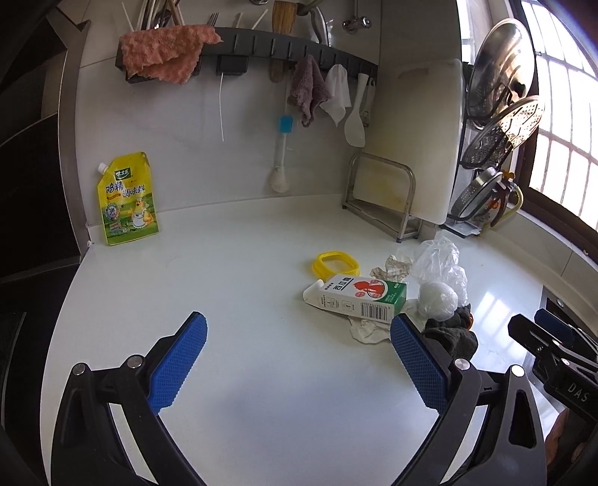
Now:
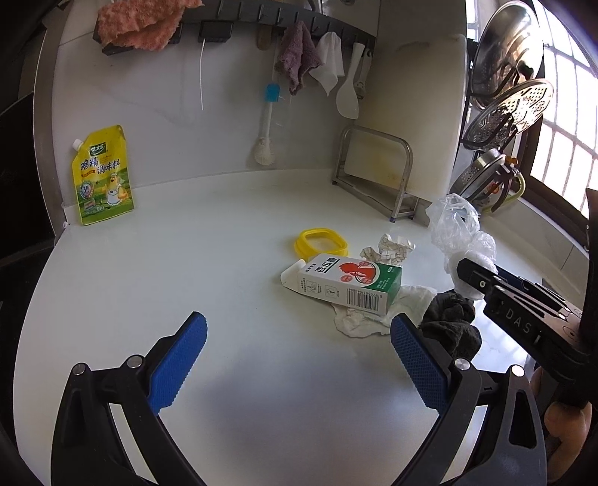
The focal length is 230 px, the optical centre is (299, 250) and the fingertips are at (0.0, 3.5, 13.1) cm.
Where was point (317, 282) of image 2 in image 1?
[335, 298]
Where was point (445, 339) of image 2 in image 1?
[444, 341]
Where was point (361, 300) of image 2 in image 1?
[372, 312]
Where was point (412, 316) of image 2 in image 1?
[415, 322]
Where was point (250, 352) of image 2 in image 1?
[268, 362]
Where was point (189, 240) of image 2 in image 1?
[216, 262]
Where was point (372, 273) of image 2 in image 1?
[381, 289]
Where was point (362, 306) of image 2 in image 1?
[373, 317]
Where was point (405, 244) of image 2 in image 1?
[408, 261]
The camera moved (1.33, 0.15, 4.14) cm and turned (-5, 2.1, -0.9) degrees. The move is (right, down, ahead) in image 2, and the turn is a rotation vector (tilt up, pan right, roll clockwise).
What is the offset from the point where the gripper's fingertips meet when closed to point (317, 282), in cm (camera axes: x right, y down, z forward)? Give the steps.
Match in image 1: (335, 298)
Lens distortion: small
With the camera's turn undone = (335, 298) rotated by (5, -2.1, 0.9) degrees = (325, 278)
Disparity in x = 325 − 317 = 8 px, too small to triangulate
Depth by eye ≈ 22.7 cm
Right of the camera = (x − centre x) × depth ÷ focal length = (317 − 299) × 22.7 ÷ 230 = 1.8 cm
Down from the camera = (y − centre y) × depth ÷ focal length = (282 − 250) × 22.7 ÷ 230 = 3.2 cm
Offset = (right, down, depth) − fingertips = (1.8, 3.2, 22.7) − (0.0, 3.5, 13.1) = (1.8, -0.3, 9.6) cm
Would closing now pinch that exact spot? no
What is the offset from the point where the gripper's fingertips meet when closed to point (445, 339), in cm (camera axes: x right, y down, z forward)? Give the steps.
Match in image 1: (444, 341)
Lens distortion: too large to triangulate
Depth by eye ≈ 16.1 cm
Right of the camera ≈ 12.9 cm
Down from the camera ≈ 7.8 cm
Offset = (right, down, depth) − fingertips = (12.9, 7.8, 16.1) − (0.0, 3.5, 13.1) = (12.9, 4.3, 3.0) cm
Would closing now pinch that exact spot? no
